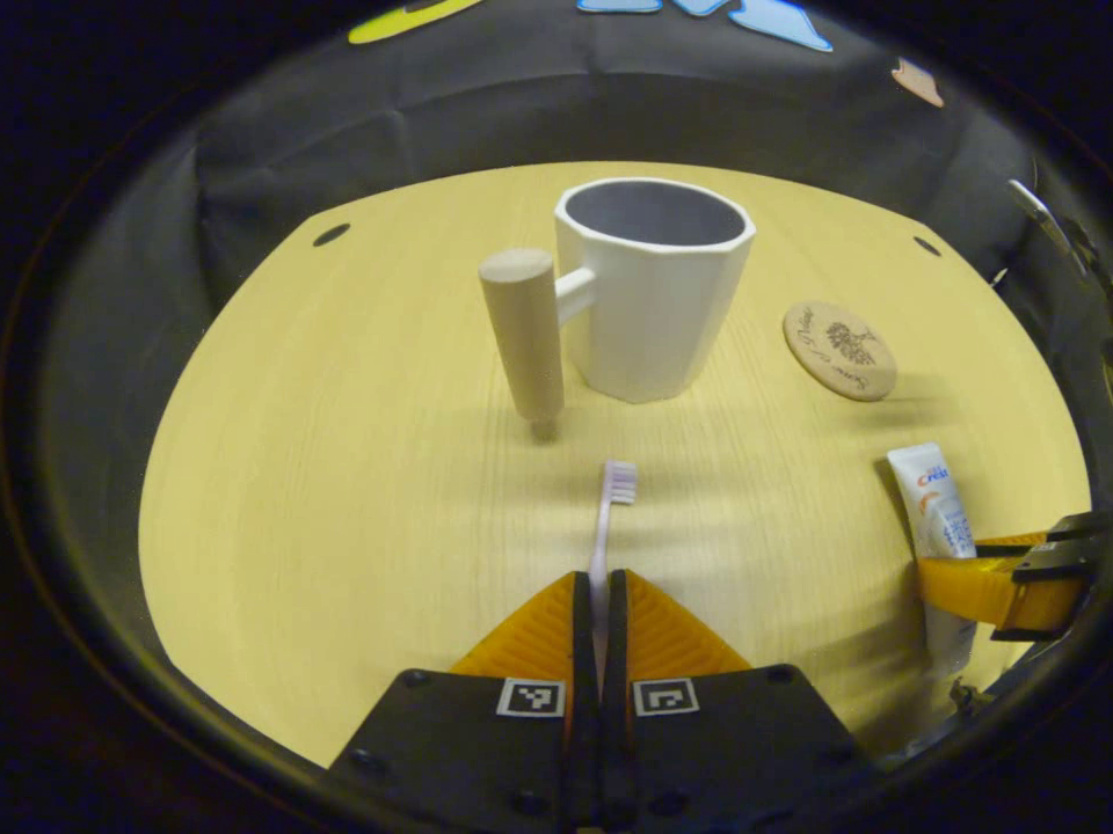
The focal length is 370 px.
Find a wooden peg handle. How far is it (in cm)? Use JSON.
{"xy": [519, 268], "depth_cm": 10.4}
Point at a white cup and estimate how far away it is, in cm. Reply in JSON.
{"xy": [653, 235], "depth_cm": 17.1}
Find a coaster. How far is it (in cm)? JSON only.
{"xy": [838, 349], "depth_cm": 22.0}
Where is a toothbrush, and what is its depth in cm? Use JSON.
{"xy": [617, 494], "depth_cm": 17.7}
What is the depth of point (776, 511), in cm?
17.0
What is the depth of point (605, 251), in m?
0.12
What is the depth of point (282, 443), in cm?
20.3
